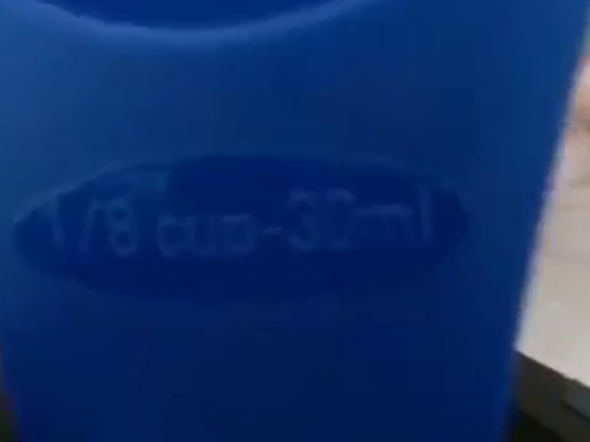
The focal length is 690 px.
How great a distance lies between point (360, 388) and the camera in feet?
0.206

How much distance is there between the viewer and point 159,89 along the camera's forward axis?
0.048m

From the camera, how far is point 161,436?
62mm

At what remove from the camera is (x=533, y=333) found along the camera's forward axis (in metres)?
0.125

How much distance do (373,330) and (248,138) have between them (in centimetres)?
2.0

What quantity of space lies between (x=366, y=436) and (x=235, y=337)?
1.7 cm

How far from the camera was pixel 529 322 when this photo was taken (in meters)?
0.124

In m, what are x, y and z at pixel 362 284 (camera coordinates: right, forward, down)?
(0.005, 0.058, 0.005)

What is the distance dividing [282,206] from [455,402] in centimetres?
2.6

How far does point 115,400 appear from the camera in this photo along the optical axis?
60mm

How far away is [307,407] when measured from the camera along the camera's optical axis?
0.206ft

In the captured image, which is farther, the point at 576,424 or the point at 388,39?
the point at 576,424

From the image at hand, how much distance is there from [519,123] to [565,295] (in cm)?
7.8

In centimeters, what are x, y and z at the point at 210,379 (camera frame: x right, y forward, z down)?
(-0.8, 6.0, 1.4)

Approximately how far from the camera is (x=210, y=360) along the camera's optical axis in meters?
0.059

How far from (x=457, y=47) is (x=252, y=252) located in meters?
0.021

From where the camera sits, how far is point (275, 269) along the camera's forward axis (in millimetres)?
56

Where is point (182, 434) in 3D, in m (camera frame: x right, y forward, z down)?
(-0.010, 0.063, 0.020)

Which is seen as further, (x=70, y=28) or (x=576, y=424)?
(x=576, y=424)
